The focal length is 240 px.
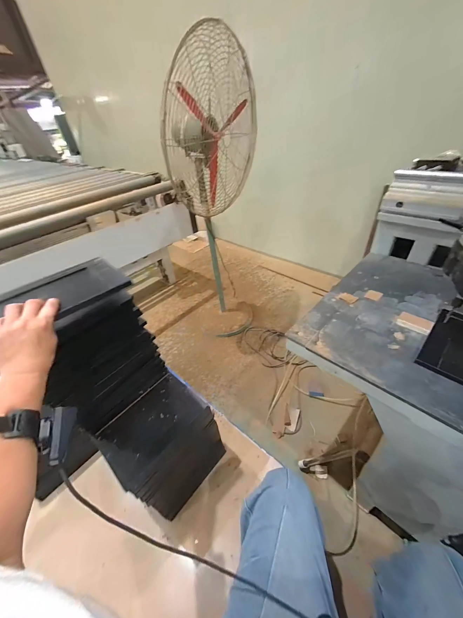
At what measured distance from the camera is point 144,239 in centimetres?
145.9

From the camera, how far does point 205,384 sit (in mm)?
1383

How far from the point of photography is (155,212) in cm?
143.6

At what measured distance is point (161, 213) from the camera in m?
1.443

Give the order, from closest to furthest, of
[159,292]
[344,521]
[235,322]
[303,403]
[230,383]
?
[344,521]
[303,403]
[230,383]
[235,322]
[159,292]

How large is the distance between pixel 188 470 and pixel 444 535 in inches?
28.80

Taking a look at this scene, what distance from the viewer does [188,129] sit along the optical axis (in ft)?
3.444

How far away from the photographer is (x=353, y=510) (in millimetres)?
917

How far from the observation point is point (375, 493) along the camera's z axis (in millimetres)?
805

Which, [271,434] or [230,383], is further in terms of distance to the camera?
[230,383]

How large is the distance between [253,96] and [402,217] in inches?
36.50

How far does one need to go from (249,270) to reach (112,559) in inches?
78.83

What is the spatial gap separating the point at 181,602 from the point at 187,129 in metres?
1.652

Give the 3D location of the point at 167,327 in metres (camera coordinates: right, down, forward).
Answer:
(-0.466, 0.136, 1.743)

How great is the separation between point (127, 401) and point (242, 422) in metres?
0.650

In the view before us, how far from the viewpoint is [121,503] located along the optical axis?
2.858 feet

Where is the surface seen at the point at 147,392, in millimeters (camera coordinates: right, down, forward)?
(-275, 274, 792)

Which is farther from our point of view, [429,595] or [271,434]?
[271,434]

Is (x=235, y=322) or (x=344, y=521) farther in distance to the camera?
(x=235, y=322)

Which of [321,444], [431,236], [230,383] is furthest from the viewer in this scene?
[230,383]

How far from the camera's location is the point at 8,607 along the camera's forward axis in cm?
18.4

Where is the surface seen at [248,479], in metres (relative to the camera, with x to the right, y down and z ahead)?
(0.064, 0.644, 0.909)

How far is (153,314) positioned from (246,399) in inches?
40.19
